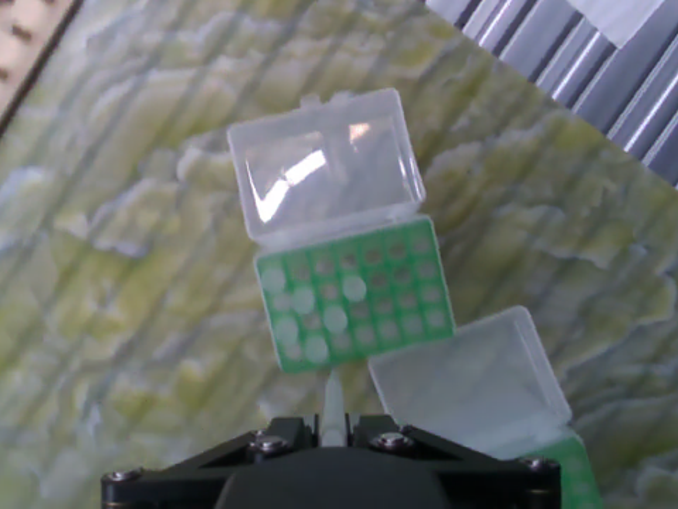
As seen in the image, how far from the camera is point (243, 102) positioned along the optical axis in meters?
0.480

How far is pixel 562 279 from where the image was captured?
1.619 ft

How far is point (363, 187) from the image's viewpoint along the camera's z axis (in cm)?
42.1

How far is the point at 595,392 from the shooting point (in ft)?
1.633

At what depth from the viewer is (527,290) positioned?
491 millimetres

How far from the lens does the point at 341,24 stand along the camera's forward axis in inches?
18.77
